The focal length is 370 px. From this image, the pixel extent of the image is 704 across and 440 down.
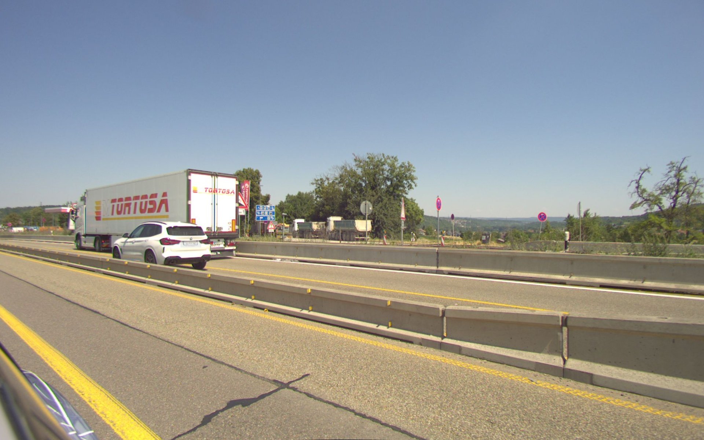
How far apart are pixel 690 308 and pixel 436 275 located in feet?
19.8

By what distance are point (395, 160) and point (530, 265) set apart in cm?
5543

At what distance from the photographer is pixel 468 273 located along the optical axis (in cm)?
1125

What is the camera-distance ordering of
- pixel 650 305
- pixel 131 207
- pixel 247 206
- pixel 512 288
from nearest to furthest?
pixel 650 305 < pixel 512 288 < pixel 247 206 < pixel 131 207

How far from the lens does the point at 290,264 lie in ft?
52.5

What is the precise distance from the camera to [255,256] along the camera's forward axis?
18.2 m

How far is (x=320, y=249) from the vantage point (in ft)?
49.9

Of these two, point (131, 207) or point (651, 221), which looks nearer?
point (131, 207)

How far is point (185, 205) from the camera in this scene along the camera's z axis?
1607 centimetres

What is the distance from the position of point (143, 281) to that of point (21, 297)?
2.43 metres

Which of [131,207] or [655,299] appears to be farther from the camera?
[131,207]

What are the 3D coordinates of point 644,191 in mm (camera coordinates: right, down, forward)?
(30873, -2723, 37964)

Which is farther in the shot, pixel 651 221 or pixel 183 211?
pixel 651 221

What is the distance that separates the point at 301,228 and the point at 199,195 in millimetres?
52691

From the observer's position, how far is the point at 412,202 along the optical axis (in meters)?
68.7

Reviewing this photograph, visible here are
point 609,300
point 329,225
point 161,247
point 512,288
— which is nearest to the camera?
point 609,300

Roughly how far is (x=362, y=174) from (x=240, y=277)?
47866 mm

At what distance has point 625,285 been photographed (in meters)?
8.86

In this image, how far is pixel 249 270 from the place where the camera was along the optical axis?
14024 mm

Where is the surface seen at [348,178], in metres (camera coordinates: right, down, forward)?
(0.46, -7.54, 70.27)

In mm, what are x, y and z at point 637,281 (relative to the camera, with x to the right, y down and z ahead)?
(6981, 1454, 8777)

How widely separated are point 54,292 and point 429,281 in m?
9.50

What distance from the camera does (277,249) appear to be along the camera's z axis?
671 inches
